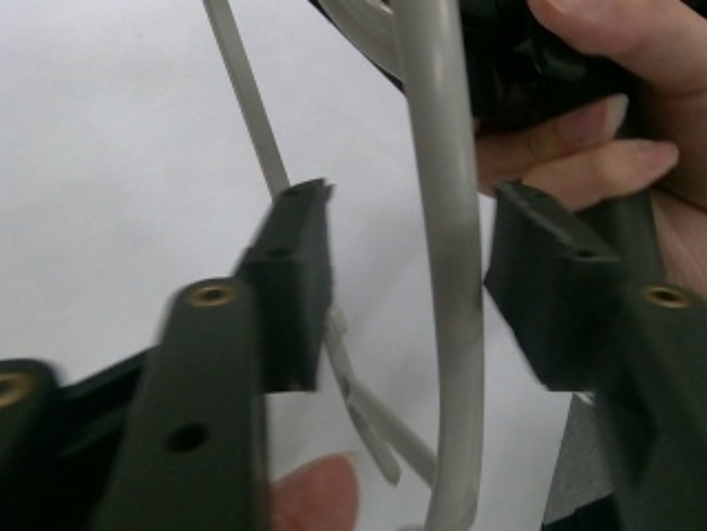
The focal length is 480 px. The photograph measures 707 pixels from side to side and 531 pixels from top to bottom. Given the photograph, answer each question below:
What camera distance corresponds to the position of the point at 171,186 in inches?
11.35

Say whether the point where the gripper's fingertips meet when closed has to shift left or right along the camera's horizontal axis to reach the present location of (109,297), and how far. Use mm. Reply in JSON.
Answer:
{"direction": "left", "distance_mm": 129}

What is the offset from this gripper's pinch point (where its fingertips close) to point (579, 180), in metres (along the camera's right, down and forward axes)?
(0.064, -0.024, 0.049)

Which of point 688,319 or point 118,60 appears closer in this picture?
point 688,319

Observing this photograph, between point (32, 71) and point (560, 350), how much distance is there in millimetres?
318

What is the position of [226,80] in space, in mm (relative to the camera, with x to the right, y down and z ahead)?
(-93, -136, 358)

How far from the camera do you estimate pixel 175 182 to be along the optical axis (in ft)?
0.956

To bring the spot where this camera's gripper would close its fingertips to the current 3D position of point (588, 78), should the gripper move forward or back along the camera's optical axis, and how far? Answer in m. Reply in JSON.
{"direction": "forward", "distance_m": 0.054}

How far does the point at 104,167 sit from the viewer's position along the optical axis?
273 mm

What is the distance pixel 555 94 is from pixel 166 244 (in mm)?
207

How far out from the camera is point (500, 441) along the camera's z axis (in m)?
0.314

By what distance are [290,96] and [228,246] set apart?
16.3 cm

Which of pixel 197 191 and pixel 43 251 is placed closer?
pixel 43 251

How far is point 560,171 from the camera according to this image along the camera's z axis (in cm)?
16.0

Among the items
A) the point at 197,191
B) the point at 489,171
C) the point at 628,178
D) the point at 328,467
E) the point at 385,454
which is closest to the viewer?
the point at 628,178

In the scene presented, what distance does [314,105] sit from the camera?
40.0 centimetres

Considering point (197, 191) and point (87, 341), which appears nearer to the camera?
point (87, 341)

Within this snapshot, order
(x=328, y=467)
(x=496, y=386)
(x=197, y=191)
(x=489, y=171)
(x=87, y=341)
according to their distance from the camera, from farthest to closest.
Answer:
1. (x=496, y=386)
2. (x=197, y=191)
3. (x=328, y=467)
4. (x=87, y=341)
5. (x=489, y=171)

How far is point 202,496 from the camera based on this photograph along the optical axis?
0.159ft

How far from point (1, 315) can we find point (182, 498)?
211 millimetres

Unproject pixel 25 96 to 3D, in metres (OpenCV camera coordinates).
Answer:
(-0.178, -0.092, 0.271)

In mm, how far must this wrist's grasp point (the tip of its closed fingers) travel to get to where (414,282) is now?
244

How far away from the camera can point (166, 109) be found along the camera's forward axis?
0.316 meters

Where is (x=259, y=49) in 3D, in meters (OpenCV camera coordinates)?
(-0.077, -0.178, 0.400)

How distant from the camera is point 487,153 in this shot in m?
0.177

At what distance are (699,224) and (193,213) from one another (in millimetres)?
251

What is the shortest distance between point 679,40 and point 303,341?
14.0cm
